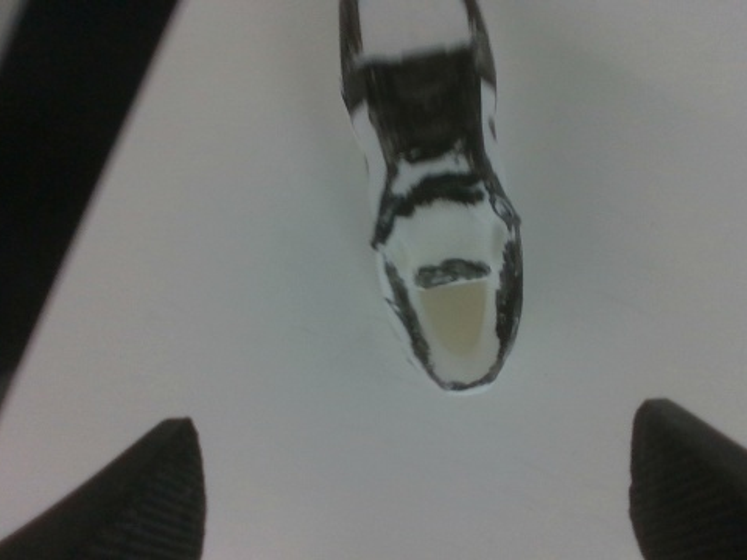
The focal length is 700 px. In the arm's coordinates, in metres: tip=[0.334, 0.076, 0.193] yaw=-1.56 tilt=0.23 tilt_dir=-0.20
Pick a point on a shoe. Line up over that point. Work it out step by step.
Shoe: pixel (419, 84)
Spot straight below the gripper: (397, 325)
Error right in the image ≈ 0.009 m
Error up in the image ≈ 0.077 m
Image right, in the arm's axes = (cos(yaw), sin(yaw)) = (cos(-1.56), sin(-1.56)) = (0.011, -1.000)
Image up, in the arm's axes = (-sin(yaw), cos(yaw)) = (1.000, 0.011)
Move = error right * image right + error up * image up = 0.009 * (0.011, -1.000) + 0.077 * (1.000, 0.011) = (0.077, -0.008) m
Goal = tip + move = (0.334, 0.076) + (0.077, -0.008) = (0.411, 0.068) m
Length of the move = sqrt(0.077^2 + (-0.008)^2) = 0.077 m
Lined up to begin with (within 0.02 m)? 0.077 >= 0.02, so no
